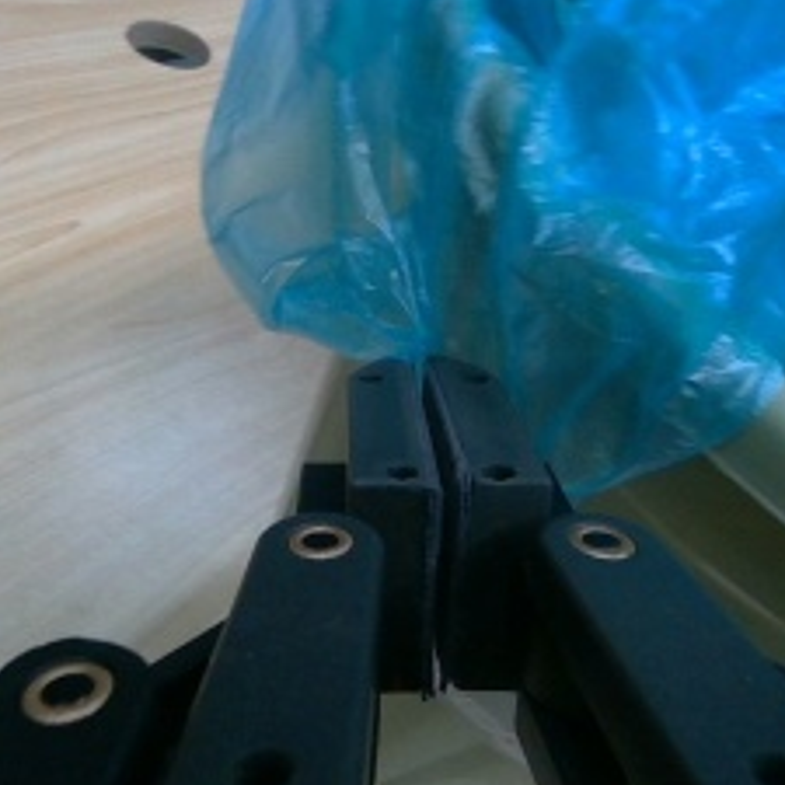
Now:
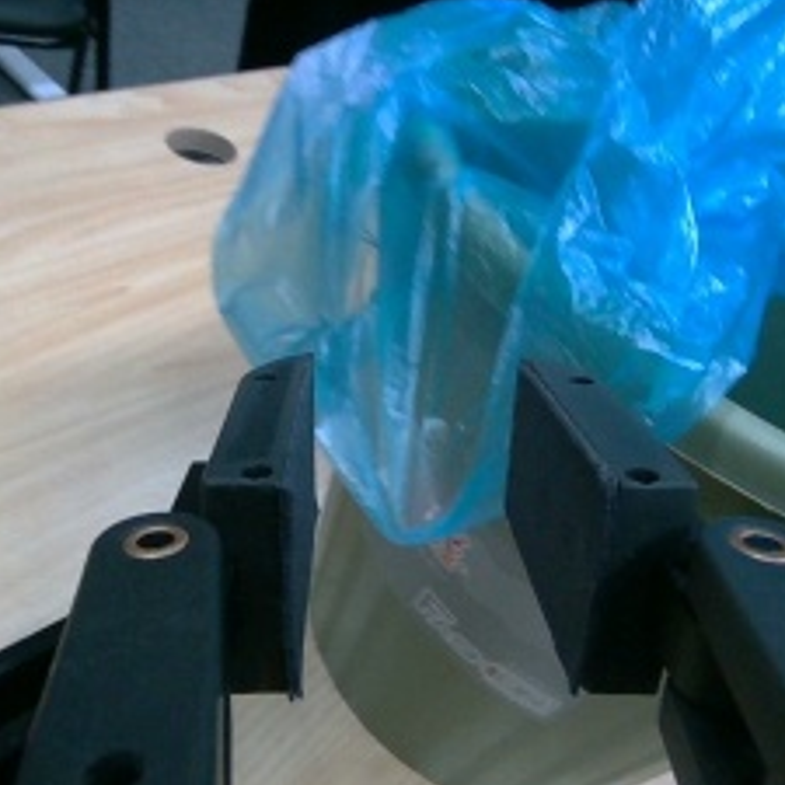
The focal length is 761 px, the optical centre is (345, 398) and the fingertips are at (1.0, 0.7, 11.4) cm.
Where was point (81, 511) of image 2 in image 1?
[23, 515]
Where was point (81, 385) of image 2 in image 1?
[22, 350]
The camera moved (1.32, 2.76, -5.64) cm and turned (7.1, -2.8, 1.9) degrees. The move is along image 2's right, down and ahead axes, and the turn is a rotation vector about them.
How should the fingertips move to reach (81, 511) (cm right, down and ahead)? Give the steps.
In image 1: (23, 515)
Lens distortion: small
Without the rotation = (23, 515) rotated by (-7.1, 2.8, -1.9) degrees = (63, 621)
Shift in y = 621 − 511 = 110 px
Pixels from centre = 621 − 398 = 223 px
Depth = (focal length × move down − pixels from centre × move ahead) / shift = (761 × 2.76 − 223 × (-5.64)) / 110 = (2100.36 − (-1257.72)) / 110 = 3358.08 / 110 = 30.5 cm
Right of the camera = (x − centre x) × depth / focal length = (81 − 345) × 30.5 / 761 = -10.6 cm
Down from the camera = (y − centre y) × depth / focal length = (511 − 398) × 30.5 / 761 = 4.5 cm
Offset = (right, down, depth) − fingertips = (-10.6, 4.5, 30.5) − (1.0, 0.7, 11.4) = (-11.6, 3.8, 19.1) cm
If I closed now, would that point be between the fingertips? no
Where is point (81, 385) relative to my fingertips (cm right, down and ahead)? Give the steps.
In image 1: (22, 350)
Lens distortion: small
Without the rotation = (22, 350) rotated by (-7.1, 2.8, -1.9) degrees = (65, 454)
Shift in y = 454 − 385 = 69 px
Pixels from centre = 454 − 398 = 56 px
Depth = (focal length × move down − pixels from centre × move ahead) / shift = (761 × 2.76 − 56 × (-5.64)) / 69 = (2100.36 − (-315.84)) / 69 = 2416.2 / 69 = 35.0 cm
Right of the camera = (x − centre x) × depth / focal length = (81 − 345) × 35.0 / 761 = -12.1 cm
Down from the camera = (y − centre y) × depth / focal length = (385 − 398) × 35.0 / 761 = -0.6 cm
Offset = (right, down, depth) − fingertips = (-12.1, -0.6, 35.0) − (1.0, 0.7, 11.4) = (-13.1, -1.3, 23.6) cm
If I closed now, would that point be between the fingertips? no
